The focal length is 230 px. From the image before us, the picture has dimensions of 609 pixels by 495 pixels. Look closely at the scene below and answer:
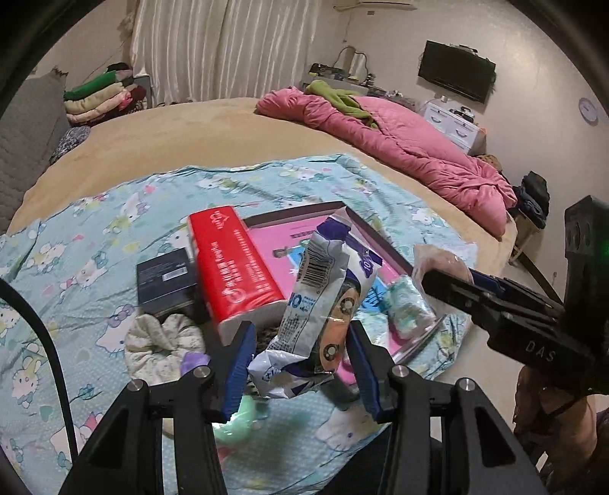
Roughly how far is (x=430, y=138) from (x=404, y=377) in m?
1.095

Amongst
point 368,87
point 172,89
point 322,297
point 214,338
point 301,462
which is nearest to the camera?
point 322,297

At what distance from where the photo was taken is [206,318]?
0.274 meters

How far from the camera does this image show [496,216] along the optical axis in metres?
0.574

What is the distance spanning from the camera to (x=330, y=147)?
2.612 ft

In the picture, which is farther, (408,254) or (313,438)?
(408,254)

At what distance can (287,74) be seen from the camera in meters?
2.326

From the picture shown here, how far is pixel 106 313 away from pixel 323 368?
0.324 m

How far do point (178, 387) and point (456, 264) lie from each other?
180 millimetres

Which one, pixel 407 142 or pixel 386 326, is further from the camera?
pixel 407 142

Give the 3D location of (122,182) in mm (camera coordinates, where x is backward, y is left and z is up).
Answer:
(-450, 473, 220)

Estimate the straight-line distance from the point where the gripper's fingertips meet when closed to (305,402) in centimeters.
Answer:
15.2

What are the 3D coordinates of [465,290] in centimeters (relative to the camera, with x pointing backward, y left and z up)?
(-12.1, -10.3, -1.5)

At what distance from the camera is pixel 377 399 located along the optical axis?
2.62 inches

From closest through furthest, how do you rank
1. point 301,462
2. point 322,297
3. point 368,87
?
point 322,297, point 301,462, point 368,87

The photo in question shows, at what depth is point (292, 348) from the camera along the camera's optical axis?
109mm

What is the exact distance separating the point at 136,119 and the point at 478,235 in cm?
171.5

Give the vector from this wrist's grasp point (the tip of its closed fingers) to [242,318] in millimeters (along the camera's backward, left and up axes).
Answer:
(-73, 54, -13)

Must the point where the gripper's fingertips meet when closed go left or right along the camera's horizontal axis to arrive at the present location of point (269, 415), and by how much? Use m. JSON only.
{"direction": "left", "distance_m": 0.035}

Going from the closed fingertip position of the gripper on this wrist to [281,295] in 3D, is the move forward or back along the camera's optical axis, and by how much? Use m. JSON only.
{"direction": "forward", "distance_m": 0.092}

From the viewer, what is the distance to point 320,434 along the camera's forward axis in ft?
0.663

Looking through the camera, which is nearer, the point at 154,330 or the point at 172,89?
the point at 154,330

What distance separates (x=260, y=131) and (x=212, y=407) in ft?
3.184

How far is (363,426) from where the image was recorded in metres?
0.215

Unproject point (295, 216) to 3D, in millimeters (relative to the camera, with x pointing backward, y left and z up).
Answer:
(-429, 13, 93)

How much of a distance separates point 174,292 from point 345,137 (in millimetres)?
917

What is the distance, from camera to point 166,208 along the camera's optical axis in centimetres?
41.8
